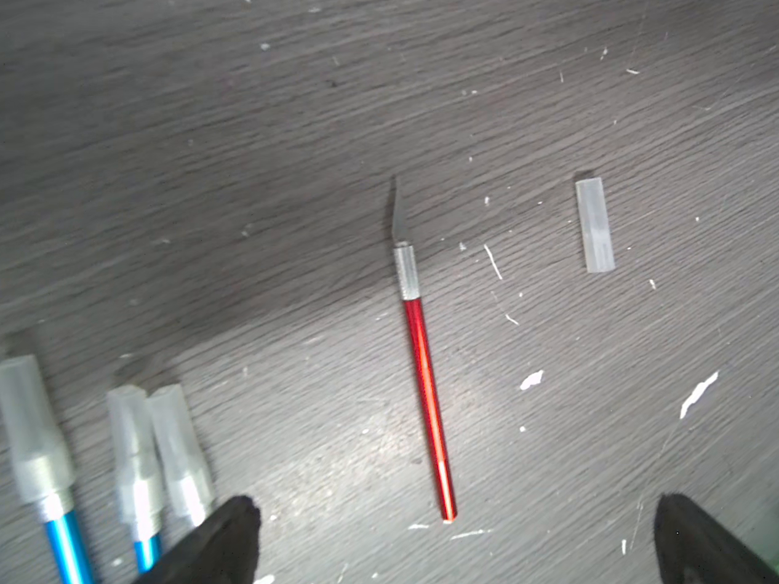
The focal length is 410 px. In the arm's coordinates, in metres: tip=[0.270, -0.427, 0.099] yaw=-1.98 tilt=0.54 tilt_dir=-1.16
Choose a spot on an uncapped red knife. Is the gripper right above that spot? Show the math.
Uncapped red knife: pixel (427, 407)
Spot straight below the gripper: (375, 406)
Error right in the image: about 0.020 m
Error up in the image: about -0.002 m
Image right, in the arm's axes = (cos(yaw), sin(yaw)) = (cos(-1.98), sin(-1.98)) = (-0.398, -0.917)
Image up, in the arm's axes = (-sin(yaw), cos(yaw)) = (0.917, -0.398)
Move = error right * image right + error up * image up = 0.020 * (-0.398, -0.917) + (-0.002) * (0.917, -0.398) = (-0.010, -0.018) m
Goal = tip + move = (0.270, -0.427) + (-0.010, -0.018) = (0.260, -0.445) m
Length of the move = sqrt((-0.010)^2 + (-0.018)^2) = 0.021 m
Lined up (within 0.02 m)? 0.021 >= 0.02, so no
